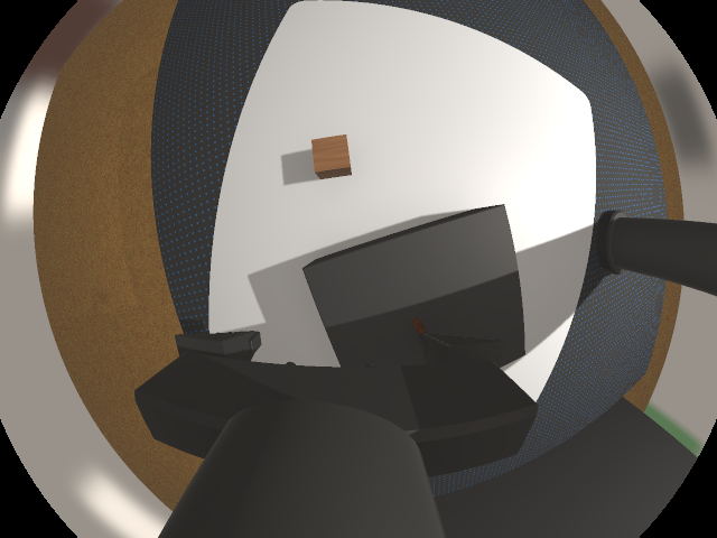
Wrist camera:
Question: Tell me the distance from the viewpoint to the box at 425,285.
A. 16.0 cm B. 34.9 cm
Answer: A. 16.0 cm

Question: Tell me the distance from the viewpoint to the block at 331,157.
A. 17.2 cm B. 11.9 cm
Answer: A. 17.2 cm

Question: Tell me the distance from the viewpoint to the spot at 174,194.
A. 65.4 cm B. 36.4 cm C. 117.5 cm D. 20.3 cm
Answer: D. 20.3 cm

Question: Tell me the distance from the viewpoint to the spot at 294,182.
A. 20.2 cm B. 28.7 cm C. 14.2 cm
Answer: A. 20.2 cm

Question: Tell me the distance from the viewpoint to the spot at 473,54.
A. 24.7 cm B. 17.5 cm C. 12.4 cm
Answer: B. 17.5 cm

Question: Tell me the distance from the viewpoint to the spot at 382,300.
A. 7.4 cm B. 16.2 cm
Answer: B. 16.2 cm

